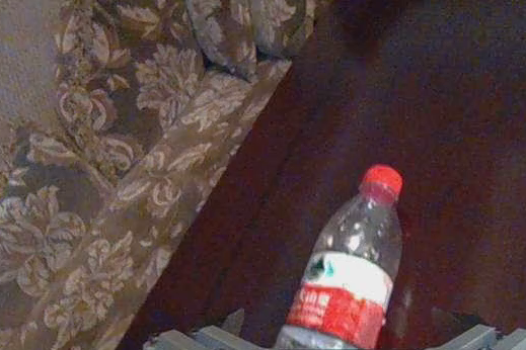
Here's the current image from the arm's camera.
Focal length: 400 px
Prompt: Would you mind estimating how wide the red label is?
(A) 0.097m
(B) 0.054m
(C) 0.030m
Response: C

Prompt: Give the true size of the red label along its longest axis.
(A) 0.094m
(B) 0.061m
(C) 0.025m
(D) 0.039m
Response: B

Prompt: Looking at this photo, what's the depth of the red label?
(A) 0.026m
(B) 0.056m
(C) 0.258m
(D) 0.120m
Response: C

